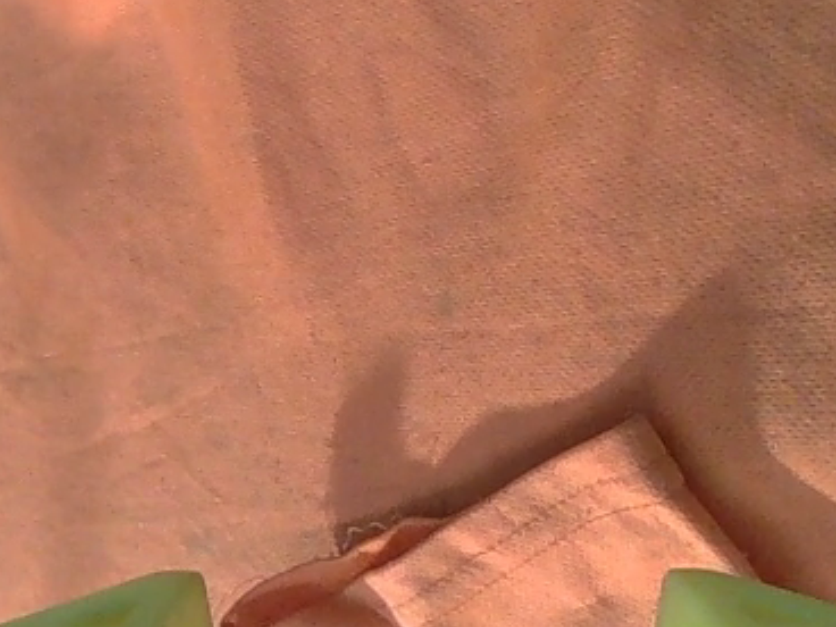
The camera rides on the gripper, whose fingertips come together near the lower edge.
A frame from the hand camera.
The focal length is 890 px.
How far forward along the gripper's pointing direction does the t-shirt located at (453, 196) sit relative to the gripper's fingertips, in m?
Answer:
0.12
